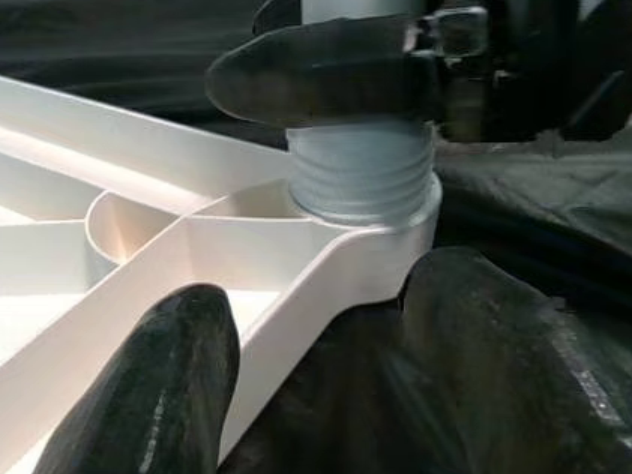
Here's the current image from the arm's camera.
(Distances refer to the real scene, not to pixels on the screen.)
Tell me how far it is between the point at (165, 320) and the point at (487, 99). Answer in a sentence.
My estimate is 9.4 centimetres.
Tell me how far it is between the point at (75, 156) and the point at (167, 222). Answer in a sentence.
My estimate is 7.4 centimetres.
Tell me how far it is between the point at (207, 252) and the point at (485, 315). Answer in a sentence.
My estimate is 10.8 centimetres.
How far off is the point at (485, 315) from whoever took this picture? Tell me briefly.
Maybe 7.7 centimetres.
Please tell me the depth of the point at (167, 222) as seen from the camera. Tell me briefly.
18.4 centimetres.
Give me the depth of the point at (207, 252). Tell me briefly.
About 17.2 centimetres from the camera.
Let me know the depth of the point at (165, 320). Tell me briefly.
Close to 7.9 centimetres.
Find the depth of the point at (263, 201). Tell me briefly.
Around 19.0 centimetres.
